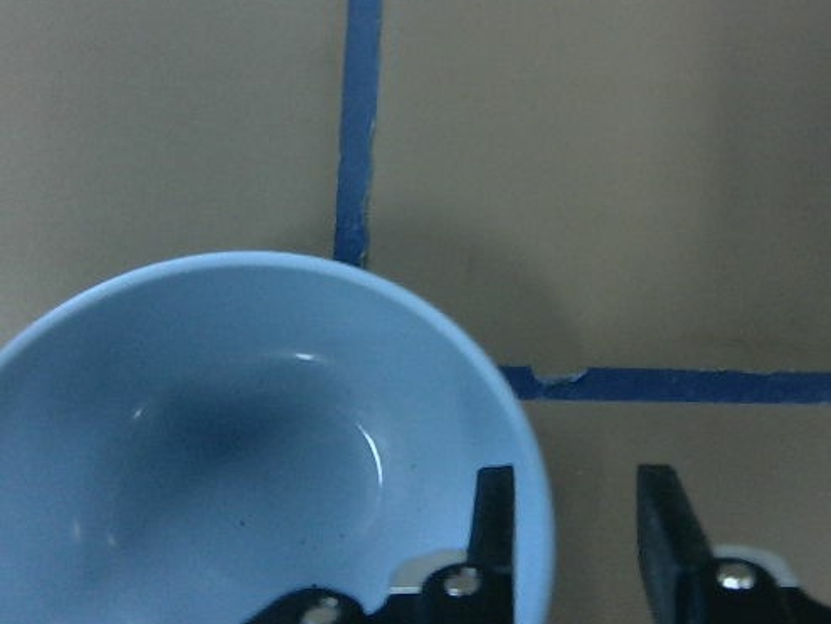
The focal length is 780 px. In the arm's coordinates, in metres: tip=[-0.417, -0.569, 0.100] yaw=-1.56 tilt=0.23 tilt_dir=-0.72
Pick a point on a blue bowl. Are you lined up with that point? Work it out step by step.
Blue bowl: pixel (217, 434)
Where the gripper would land: (510, 431)
Error right in the image ≈ -0.088 m
Error up in the image ≈ 0.005 m
Image right, in the arm's axes = (cos(yaw), sin(yaw)) = (cos(-1.56), sin(-1.56)) = (0.011, -1.000)
Image up, in the arm's axes = (-sin(yaw), cos(yaw)) = (1.000, 0.011)
Move = error right * image right + error up * image up = -0.088 * (0.011, -1.000) + 0.005 * (1.000, 0.011) = (0.004, 0.088) m
Goal = tip + move = (-0.417, -0.569) + (0.004, 0.088) = (-0.413, -0.481) m
Length of the move = sqrt(0.004^2 + 0.088^2) = 0.088 m
Lined up (within 0.02 m)? 0.088 >= 0.02, so no
